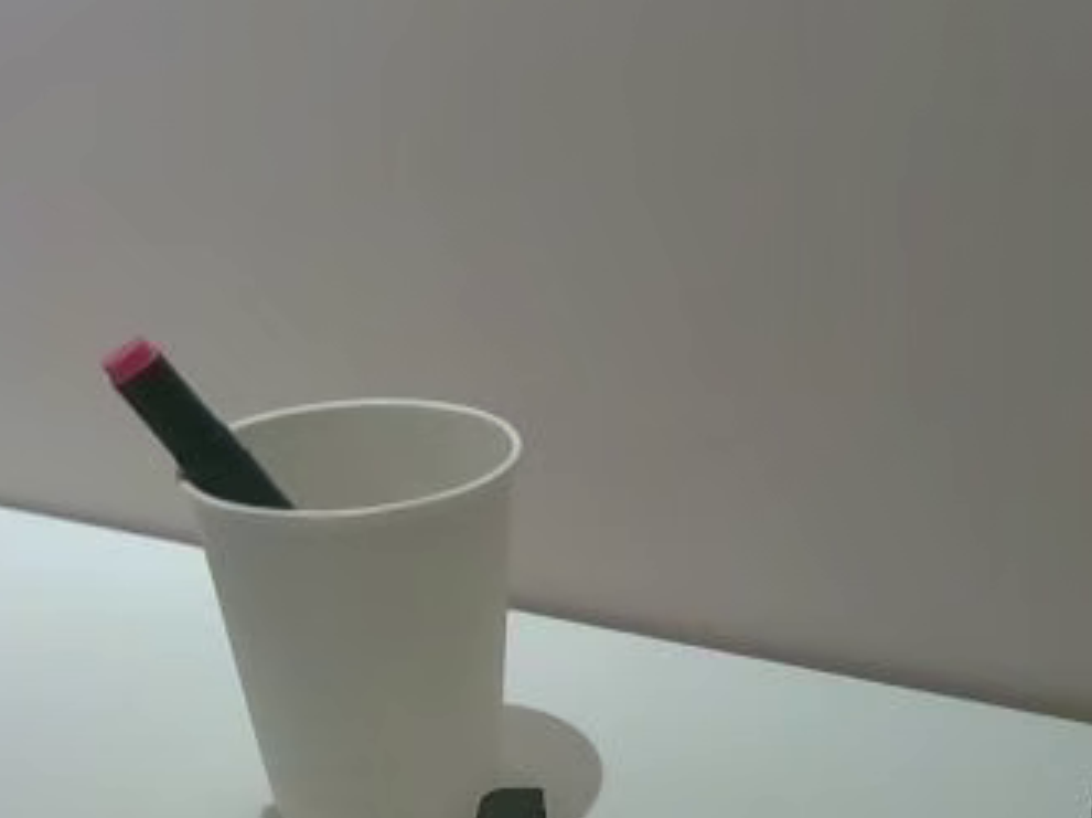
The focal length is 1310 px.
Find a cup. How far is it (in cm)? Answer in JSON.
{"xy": [378, 637], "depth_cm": 32.1}
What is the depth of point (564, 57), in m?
0.424
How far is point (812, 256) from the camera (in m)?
0.419
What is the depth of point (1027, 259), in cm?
39.6
